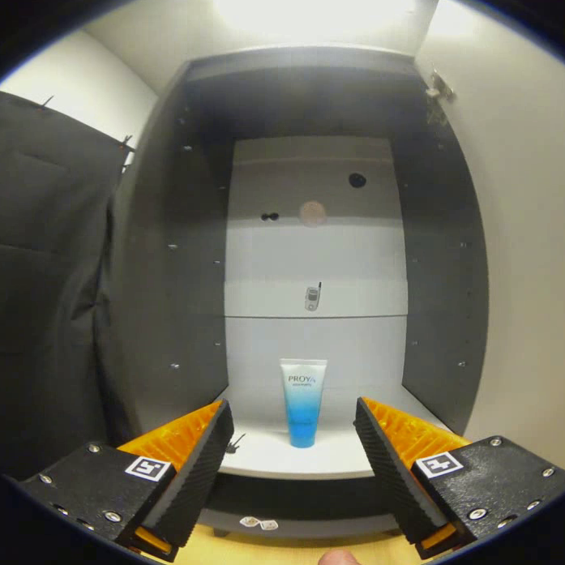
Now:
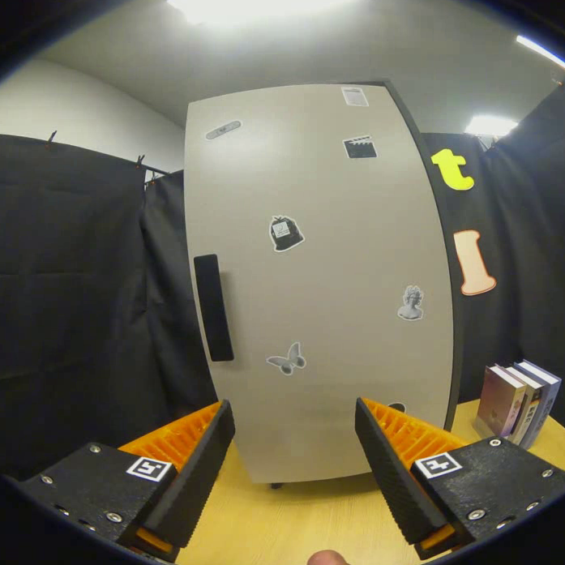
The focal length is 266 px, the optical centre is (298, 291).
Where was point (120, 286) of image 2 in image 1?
[69, 273]
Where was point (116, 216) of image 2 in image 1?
[84, 193]
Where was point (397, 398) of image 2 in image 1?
hidden
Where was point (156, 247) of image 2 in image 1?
[118, 234]
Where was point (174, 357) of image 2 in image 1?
[116, 366]
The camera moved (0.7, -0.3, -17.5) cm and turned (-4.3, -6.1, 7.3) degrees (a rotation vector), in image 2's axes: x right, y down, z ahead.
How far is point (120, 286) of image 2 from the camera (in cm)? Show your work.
In image 1: (69, 273)
Lens distortion: too large to triangulate
Depth by eye: about 92.3 cm
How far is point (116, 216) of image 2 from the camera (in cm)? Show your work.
In image 1: (84, 193)
Lens distortion: too large to triangulate
Depth by eye: about 94.3 cm
